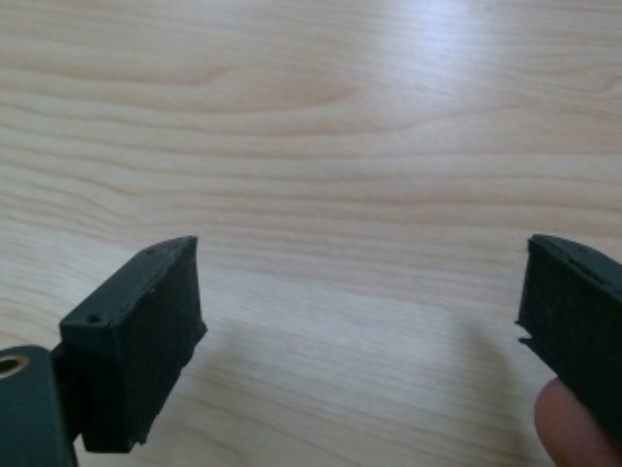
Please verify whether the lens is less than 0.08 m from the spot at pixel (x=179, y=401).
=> nope
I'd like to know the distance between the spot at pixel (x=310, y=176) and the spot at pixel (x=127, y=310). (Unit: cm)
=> 8.9 cm
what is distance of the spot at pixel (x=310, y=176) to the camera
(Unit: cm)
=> 14.4 cm
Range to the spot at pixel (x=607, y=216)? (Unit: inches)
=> 5.3 in
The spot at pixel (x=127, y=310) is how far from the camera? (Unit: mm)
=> 65 mm
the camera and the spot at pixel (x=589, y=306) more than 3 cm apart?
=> yep
